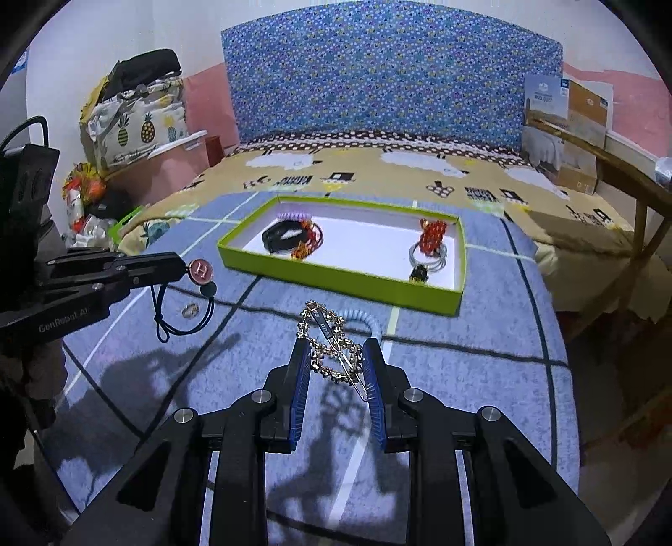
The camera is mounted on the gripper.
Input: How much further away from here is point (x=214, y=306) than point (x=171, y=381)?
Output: 7.2 cm.
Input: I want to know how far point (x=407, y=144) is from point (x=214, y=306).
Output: 117.3 cm.
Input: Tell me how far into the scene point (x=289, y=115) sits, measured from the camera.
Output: 122.6 cm.
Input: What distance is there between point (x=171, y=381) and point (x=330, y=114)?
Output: 141.8 cm.
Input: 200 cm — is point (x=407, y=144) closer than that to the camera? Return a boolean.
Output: True
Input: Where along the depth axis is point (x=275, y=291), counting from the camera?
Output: 26.6 cm.
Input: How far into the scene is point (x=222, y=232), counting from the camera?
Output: 38.0 cm.
